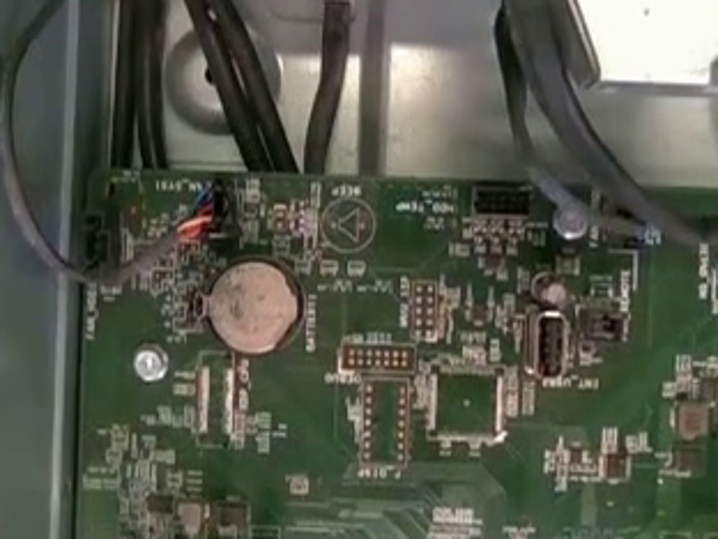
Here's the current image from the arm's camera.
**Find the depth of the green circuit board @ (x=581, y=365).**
I'd say 20.7 centimeters.

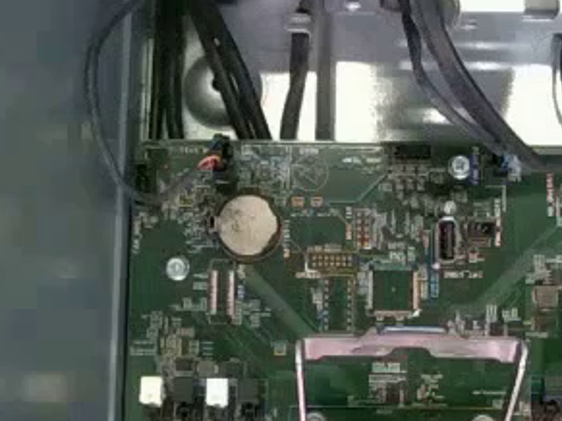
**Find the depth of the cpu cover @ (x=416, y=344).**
I'd say 24.9 centimeters.

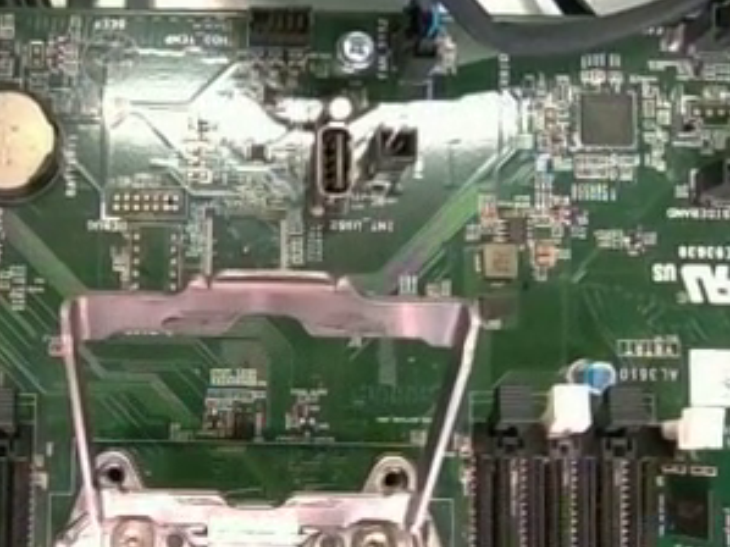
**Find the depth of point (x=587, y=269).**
I'd say 20.7 centimeters.

